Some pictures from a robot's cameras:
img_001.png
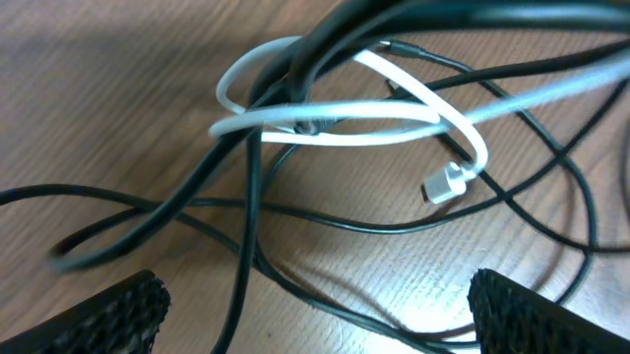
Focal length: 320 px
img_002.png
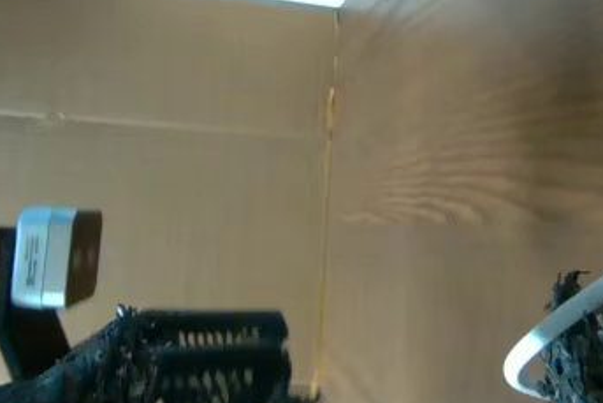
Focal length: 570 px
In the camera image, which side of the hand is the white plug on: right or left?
left
